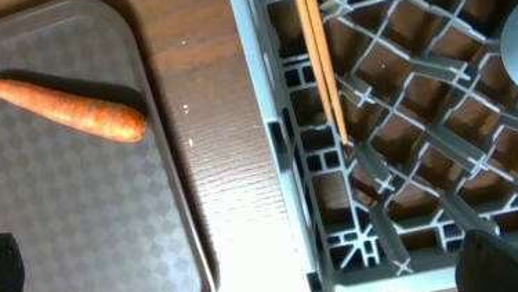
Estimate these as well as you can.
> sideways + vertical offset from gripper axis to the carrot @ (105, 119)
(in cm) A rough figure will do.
It's 10 centimeters to the left and 8 centimeters down.
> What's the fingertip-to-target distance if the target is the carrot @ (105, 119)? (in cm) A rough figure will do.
That's about 27 centimeters.
